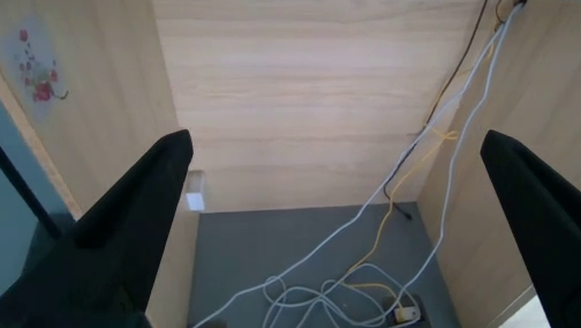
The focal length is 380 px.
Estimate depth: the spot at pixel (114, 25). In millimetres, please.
558 mm

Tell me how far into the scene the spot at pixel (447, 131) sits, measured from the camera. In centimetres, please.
103.7 cm

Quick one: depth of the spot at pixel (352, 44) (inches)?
32.9 in

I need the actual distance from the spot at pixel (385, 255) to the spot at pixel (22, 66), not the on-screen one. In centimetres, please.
100.8 cm

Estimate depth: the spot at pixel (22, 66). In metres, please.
0.352 m

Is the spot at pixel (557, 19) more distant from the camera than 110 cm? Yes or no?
No

